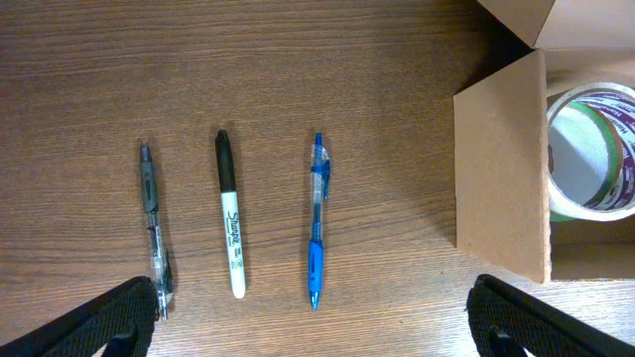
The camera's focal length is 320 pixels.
- What would it take, sideways and vertically, for the arm to point at the box at (578, 31)? [mm] A rough figure will do. Return JSON. Positive means right and down.
- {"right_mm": 148, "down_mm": -68}
- What would it take, sideways and vertically, for the arm to point at the tape roll at (591, 113)? [mm] A rough figure will do. Return JSON. Count right and down as positive.
- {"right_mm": 198, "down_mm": -14}
- if the hand moves 300 millimeters straight ahead, does it still fall short of the marker at (223, 149)
Return JSON.
- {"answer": false}
- Are you pointing at the blue pen at (320, 169) closely enough that the miss is under 20 millimeters? Return JSON.
- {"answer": false}
- How far in front of the end effector tip, along its axis, is the box at (578, 31)? [mm] A rough figure will do. Return JSON.
- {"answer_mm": 129}
- side-to-side offset of the marker at (223, 149) from fingertips
[mm] A rough figure will do. Return JSON. Positive means right.
- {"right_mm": -76}
